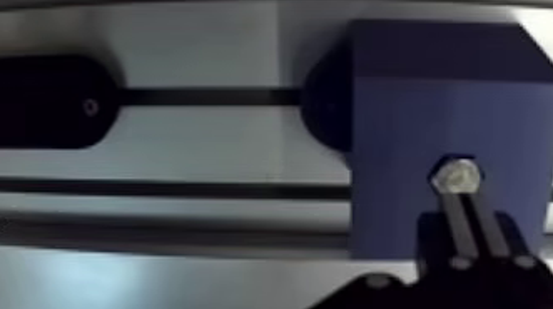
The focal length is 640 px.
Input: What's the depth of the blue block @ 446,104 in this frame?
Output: The blue block @ 446,104 sits about 8.2 inches away.
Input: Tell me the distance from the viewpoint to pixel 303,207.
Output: Around 12.5 inches.
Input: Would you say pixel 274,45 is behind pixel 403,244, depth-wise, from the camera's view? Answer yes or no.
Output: Yes
